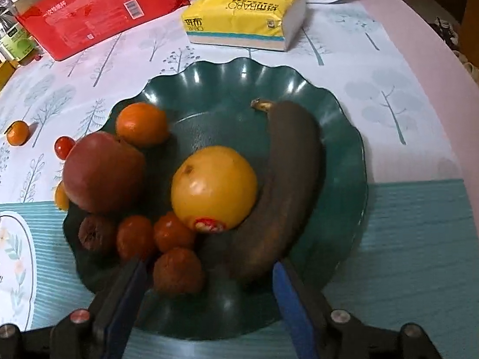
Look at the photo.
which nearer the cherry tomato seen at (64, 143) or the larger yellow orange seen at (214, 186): the larger yellow orange
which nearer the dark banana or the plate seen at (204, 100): the dark banana
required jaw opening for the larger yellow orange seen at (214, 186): 5 cm
